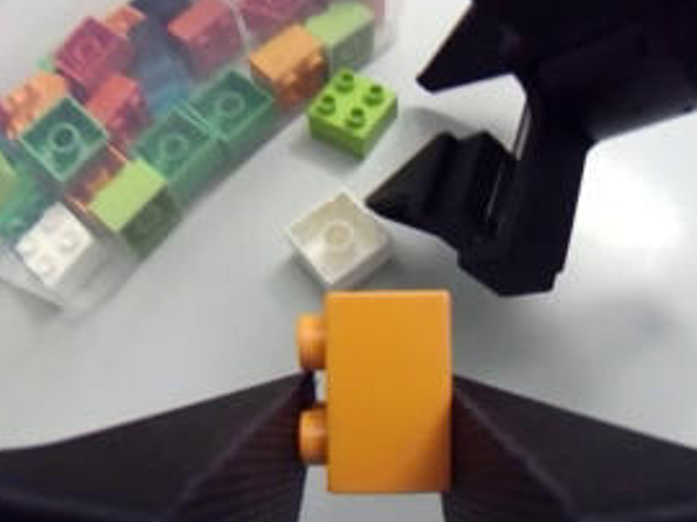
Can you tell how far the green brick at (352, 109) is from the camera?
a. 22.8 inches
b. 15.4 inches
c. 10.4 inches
c.
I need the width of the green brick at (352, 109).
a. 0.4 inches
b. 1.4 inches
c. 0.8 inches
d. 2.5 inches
b.
